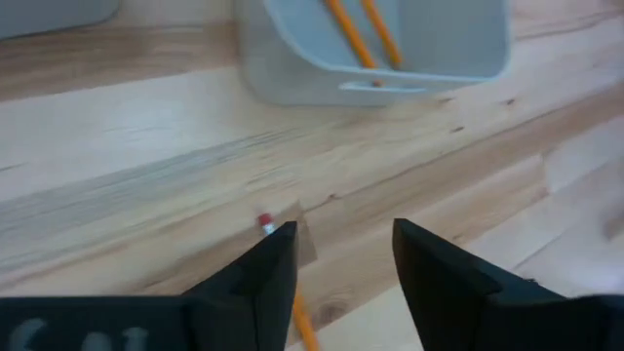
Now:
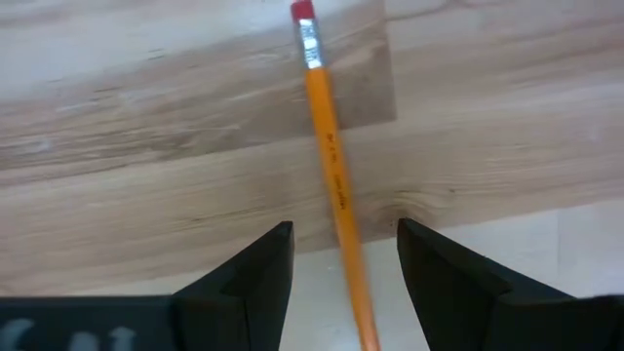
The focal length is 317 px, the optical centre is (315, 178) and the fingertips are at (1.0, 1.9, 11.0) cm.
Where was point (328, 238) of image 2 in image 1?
[295, 335]
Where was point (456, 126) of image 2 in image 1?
[346, 254]
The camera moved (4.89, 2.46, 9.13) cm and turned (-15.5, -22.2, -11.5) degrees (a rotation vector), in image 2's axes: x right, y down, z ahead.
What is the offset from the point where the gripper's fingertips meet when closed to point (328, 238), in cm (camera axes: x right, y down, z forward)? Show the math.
Same point in image 1: (295, 335)
Lens distortion: small
Corrected for the turn = (295, 335) rotated by (15.5, 22.2, 11.5) degrees = (396, 247)
Shift in x = 396 - 328 = 68 px
Pixels from centre = 396 - 315 = 81 px
Depth = (focal length × move right - pixels from centre × move ahead) / shift = (317 × 4.89 - 81 × 9.13) / 68 = (1550.13 - 739.53) / 68 = 810.6 / 68 = 11.9 cm
Right of the camera = (x - centre x) × depth / focal length = (328 - 315) × 11.9 / 317 = 0.5 cm
Down from the camera = (y - centre y) × depth / focal length = (238 - 178) × 11.9 / 317 = 2.3 cm
Offset = (right, down, depth) - fingertips = (0.5, 2.3, 11.9) - (1.0, 1.9, 11.0) = (-0.5, 0.4, 0.9) cm
Between the fingers? maybe
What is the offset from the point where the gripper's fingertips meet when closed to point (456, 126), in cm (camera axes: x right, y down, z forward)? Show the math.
Same point in image 1: (346, 254)
Lens distortion: small
Corrected for the turn = (346, 254) rotated by (15.5, 22.2, 11.5) degrees = (469, 188)
Shift in y = 188 - 126 = 62 px
Pixels from centre = 188 - 178 = 10 px
Depth = (focal length × move down - pixels from centre × move ahead) / shift = (317 × 2.46 - 10 × 9.13) / 62 = (779.82 - 91.3) / 62 = 688.52 / 62 = 11.1 cm
Right of the camera = (x - centre x) × depth / focal length = (456 - 315) × 11.1 / 317 = 4.9 cm
Down from the camera = (y - centre y) × depth / focal length = (126 - 178) × 11.1 / 317 = -1.8 cm
Offset = (right, down, depth) - fingertips = (4.9, -1.8, 11.1) - (1.0, 1.9, 11.0) = (3.9, -3.7, 0.1) cm
Between the fingers? no
